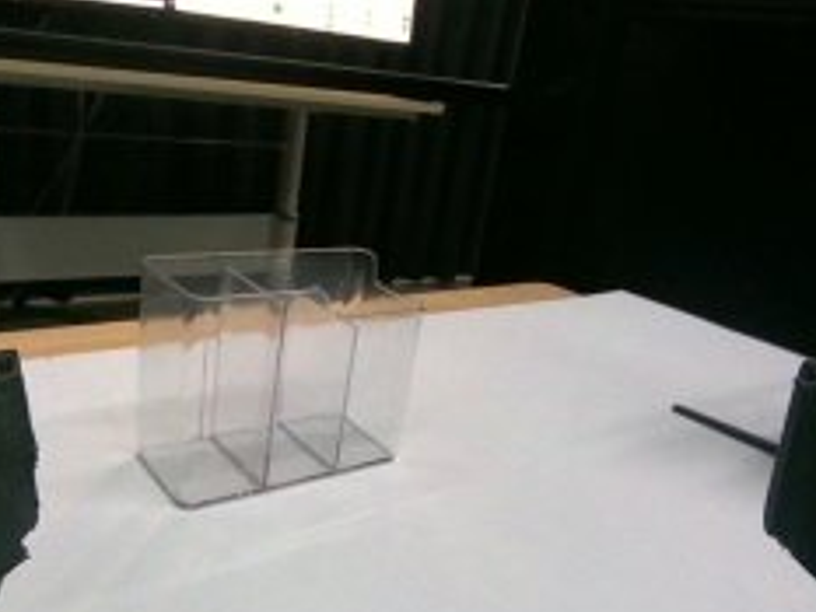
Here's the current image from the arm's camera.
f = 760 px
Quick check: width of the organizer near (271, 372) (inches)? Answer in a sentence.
The breadth of the organizer near (271, 372) is about 5.4 inches.

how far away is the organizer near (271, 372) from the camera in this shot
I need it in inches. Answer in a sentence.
The distance from the camera to the organizer near (271, 372) is 13.4 inches.

